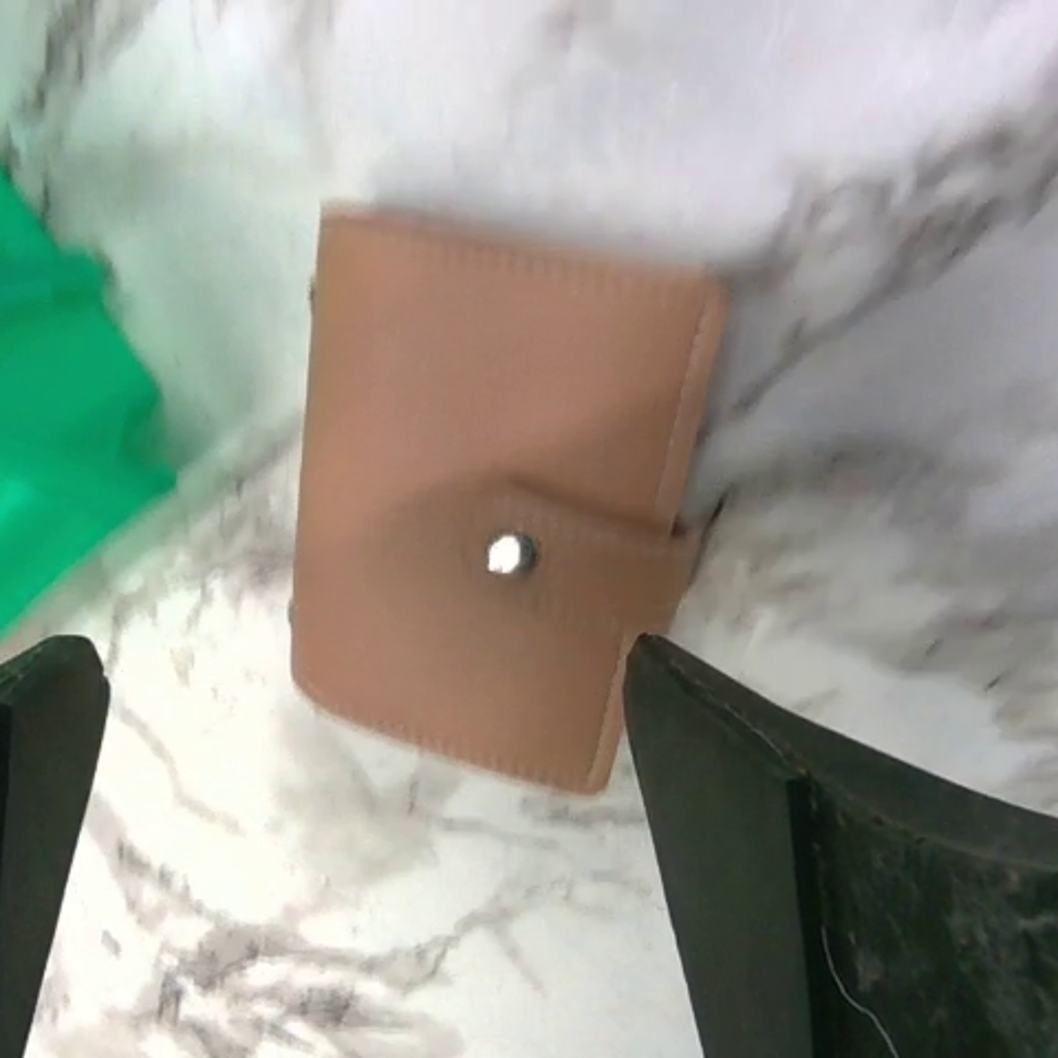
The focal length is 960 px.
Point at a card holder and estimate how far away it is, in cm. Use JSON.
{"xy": [514, 353], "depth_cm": 16.6}
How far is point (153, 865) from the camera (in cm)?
30.3
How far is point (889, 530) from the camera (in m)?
0.165
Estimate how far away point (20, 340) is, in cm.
20.3
